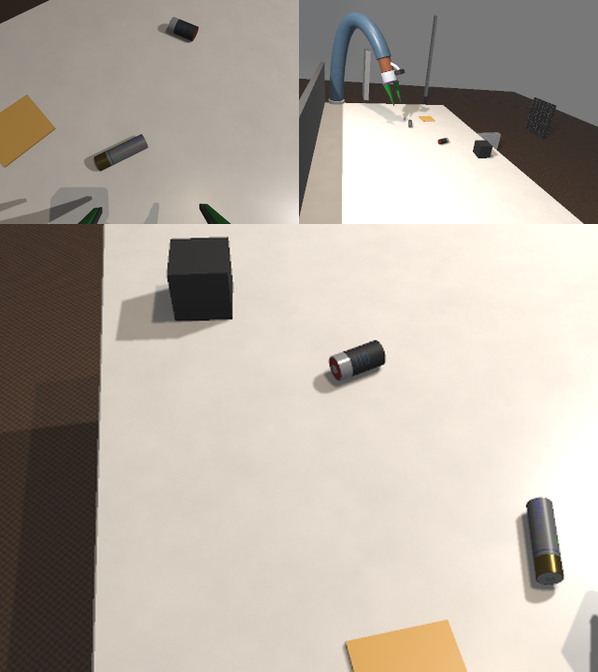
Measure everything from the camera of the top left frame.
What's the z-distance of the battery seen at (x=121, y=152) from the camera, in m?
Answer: Estimated at 0.255 m.
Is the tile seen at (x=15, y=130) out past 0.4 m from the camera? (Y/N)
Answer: N
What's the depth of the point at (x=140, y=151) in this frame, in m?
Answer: I'd say 0.276 m.
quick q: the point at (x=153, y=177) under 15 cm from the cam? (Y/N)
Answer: N
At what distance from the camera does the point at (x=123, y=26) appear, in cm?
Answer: It's roughly 38.3 cm from the lens.
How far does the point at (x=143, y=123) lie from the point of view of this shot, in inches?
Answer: It's roughly 11.6 in from the lens.
